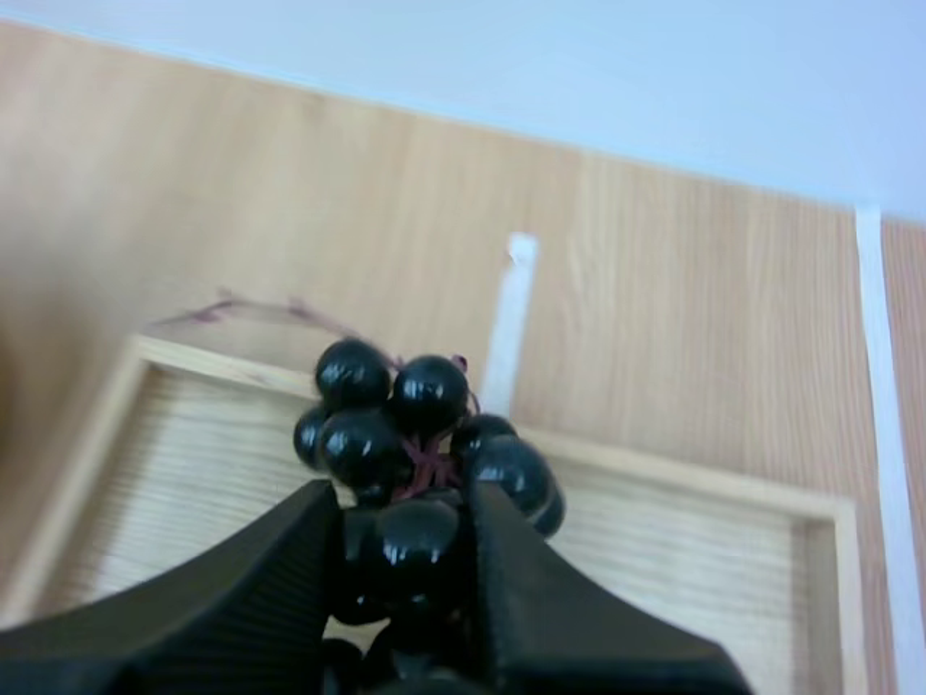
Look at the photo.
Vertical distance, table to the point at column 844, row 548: 2.3 cm
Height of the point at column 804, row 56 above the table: 6.9 cm
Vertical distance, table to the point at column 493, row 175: 0.0 cm
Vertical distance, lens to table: 21.0 cm
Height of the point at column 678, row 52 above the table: 5.9 cm
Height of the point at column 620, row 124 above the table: 1.8 cm
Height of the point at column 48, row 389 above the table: 0.0 cm
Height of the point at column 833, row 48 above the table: 7.3 cm
